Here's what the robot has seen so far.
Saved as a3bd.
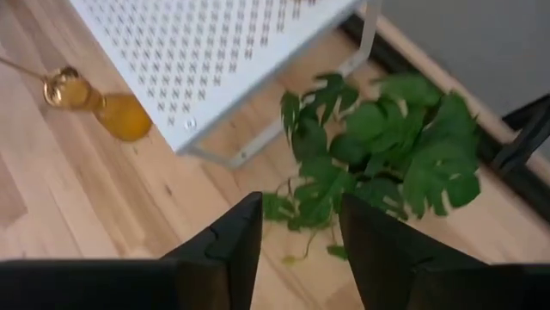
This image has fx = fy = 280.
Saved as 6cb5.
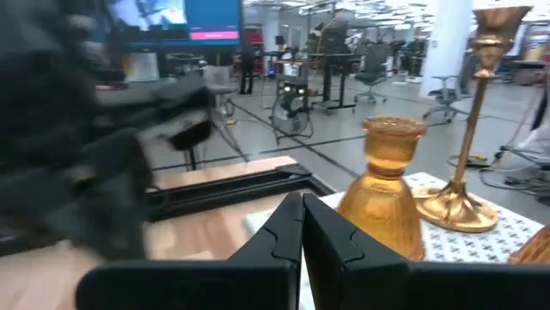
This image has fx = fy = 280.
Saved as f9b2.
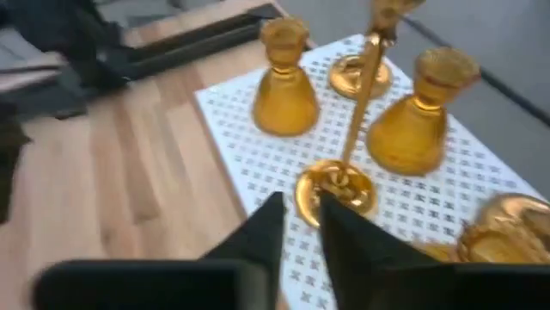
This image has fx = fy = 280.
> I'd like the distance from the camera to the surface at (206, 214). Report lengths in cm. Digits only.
36.9
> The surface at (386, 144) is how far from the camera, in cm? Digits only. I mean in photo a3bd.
21.6
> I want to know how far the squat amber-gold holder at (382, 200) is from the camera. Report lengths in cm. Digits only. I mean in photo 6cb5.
17.7
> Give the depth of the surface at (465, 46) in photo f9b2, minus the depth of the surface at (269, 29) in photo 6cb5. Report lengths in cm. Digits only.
-241.9
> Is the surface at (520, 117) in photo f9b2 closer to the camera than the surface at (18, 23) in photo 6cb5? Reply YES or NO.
NO
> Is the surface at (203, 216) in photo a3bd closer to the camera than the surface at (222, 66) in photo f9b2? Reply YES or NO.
YES
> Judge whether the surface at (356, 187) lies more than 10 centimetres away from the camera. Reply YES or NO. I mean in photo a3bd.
YES
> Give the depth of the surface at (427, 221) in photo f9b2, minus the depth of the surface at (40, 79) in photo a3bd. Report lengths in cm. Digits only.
-20.2
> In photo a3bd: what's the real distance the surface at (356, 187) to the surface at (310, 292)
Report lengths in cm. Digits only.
14.8
